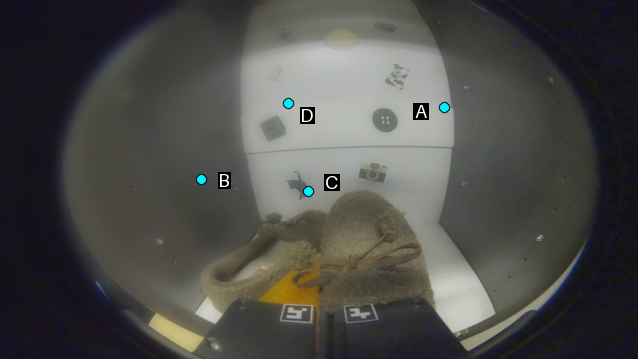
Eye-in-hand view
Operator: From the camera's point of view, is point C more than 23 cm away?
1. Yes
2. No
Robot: 1
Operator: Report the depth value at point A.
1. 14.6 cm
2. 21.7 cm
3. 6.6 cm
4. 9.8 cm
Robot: 2
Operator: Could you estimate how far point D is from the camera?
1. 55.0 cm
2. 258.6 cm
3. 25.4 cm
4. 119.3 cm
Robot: 3
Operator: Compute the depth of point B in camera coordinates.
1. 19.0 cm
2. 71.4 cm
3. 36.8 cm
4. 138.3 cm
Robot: 1
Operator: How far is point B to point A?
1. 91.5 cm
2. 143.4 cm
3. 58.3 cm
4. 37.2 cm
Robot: 4
